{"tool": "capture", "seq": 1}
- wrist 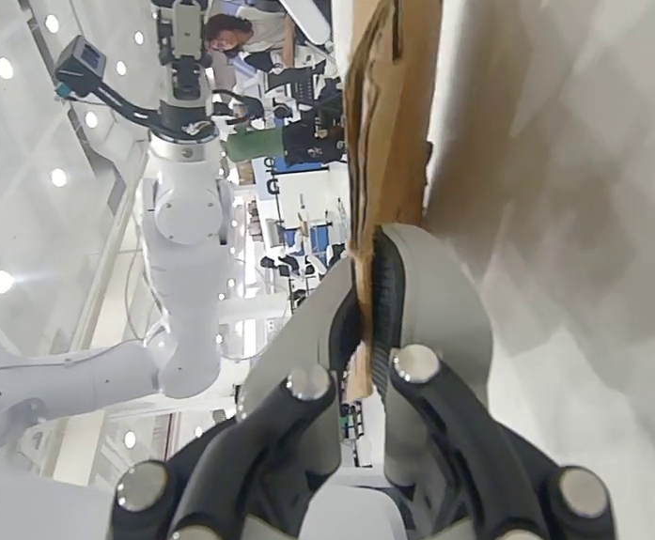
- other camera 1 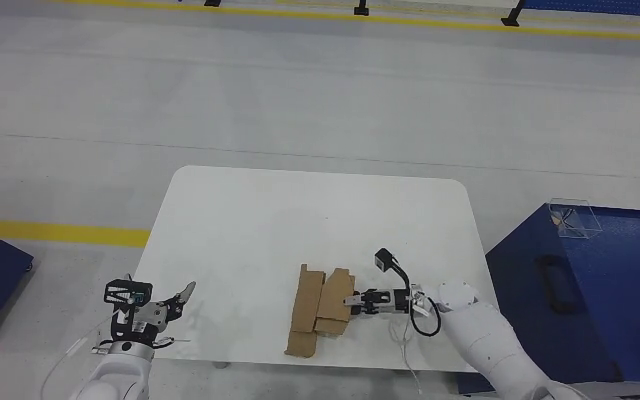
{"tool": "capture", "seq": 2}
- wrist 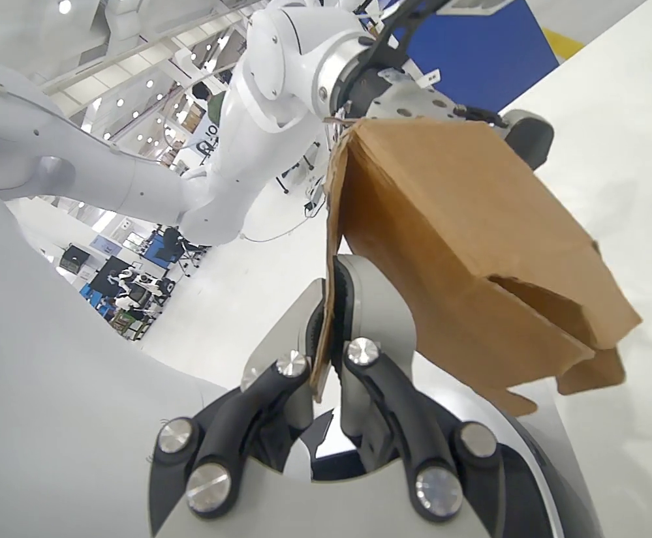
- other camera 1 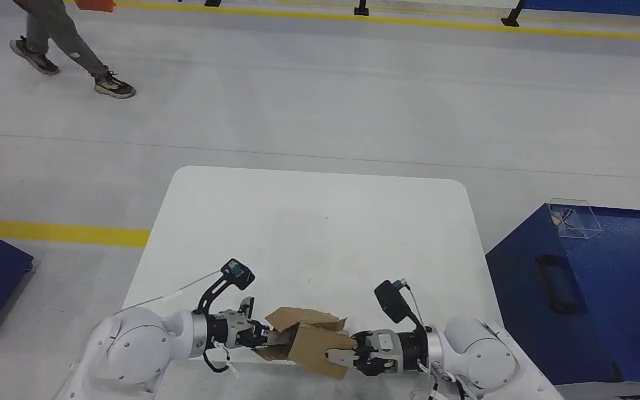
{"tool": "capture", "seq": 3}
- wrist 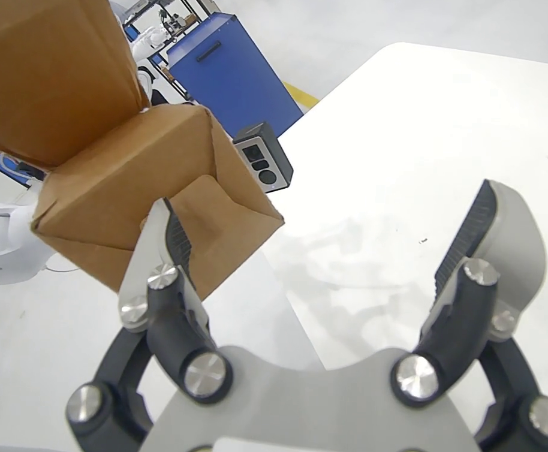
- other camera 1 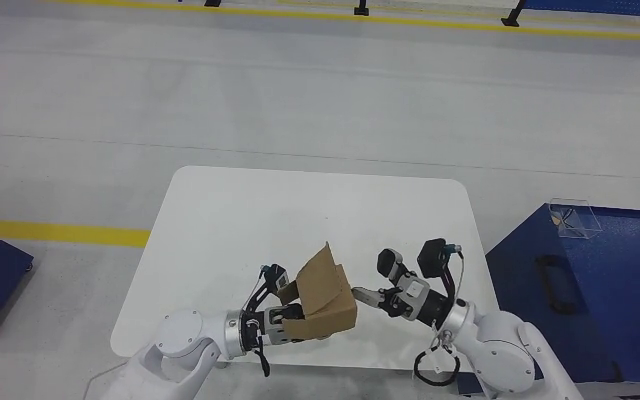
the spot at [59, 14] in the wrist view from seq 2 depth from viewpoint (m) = 3.98
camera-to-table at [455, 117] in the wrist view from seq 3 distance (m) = 0.45
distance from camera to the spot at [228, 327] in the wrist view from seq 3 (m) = 1.34
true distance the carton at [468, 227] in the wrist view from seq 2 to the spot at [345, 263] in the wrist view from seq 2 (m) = 0.04
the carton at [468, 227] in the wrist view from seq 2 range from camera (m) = 0.10
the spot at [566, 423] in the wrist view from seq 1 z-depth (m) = 0.15
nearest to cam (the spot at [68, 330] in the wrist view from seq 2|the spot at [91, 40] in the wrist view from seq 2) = spot at [68, 330] in the wrist view from seq 2
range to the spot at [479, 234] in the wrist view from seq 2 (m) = 0.10
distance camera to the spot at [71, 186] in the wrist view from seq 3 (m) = 0.15
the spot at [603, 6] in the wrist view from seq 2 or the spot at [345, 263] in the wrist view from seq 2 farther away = spot at [603, 6] in the wrist view from seq 2
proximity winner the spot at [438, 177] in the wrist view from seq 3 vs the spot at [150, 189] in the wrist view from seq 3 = spot at [150, 189] in the wrist view from seq 3
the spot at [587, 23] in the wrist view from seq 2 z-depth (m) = 1.56
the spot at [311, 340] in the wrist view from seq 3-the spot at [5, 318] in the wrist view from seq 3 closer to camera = spot at [311, 340] in the wrist view from seq 3
